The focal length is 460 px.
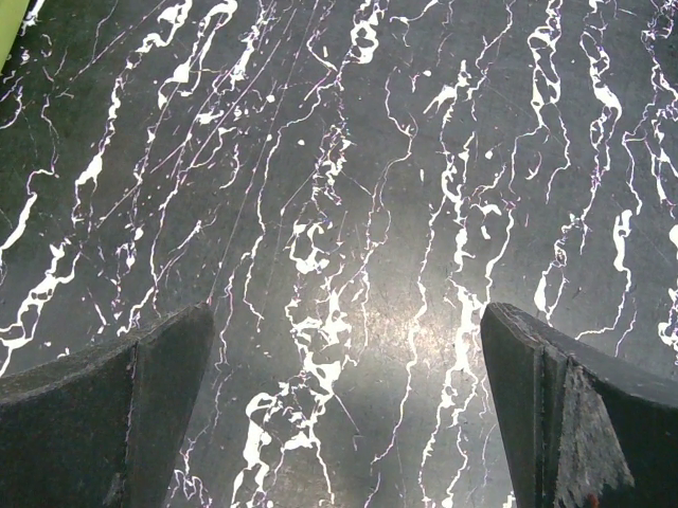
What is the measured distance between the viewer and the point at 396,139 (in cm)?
38.0

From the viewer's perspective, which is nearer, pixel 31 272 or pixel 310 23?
pixel 31 272

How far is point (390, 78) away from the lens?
0.39 metres

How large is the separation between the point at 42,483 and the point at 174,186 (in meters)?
0.33

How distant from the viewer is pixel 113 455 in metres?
0.09

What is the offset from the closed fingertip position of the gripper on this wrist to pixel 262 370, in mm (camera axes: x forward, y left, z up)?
(190, 58, -67)

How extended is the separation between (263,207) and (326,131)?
83mm

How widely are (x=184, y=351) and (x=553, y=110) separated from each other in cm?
37.1

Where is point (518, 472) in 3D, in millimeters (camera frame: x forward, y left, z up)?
(113, -46, -56)

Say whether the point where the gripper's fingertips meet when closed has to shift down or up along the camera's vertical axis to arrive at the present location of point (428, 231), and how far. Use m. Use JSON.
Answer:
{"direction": "up", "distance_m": 0.037}

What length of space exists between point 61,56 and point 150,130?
108mm

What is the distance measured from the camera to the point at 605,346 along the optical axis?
1.091 ft

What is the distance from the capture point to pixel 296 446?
326mm

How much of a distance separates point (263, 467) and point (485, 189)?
0.27m

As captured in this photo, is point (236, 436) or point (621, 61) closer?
point (236, 436)

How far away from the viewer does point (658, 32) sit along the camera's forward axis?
39.7 cm

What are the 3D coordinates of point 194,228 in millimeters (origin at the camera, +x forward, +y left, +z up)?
(367, 112, 20)

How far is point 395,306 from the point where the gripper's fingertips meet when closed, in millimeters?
203

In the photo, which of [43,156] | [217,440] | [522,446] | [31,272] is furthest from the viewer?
[43,156]

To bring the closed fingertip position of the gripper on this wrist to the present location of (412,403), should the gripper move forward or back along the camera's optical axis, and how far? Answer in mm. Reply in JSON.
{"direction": "forward", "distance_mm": 180}

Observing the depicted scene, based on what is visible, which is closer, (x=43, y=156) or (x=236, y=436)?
(x=236, y=436)

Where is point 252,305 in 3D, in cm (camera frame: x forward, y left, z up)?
(35.1, 6.4, -3.9)

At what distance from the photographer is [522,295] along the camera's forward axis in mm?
345

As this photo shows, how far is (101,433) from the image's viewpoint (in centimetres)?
8.8

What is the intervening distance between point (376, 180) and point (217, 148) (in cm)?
13.2

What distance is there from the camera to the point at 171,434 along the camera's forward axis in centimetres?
11.9

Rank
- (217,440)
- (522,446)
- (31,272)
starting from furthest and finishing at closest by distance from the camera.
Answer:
1. (31,272)
2. (217,440)
3. (522,446)
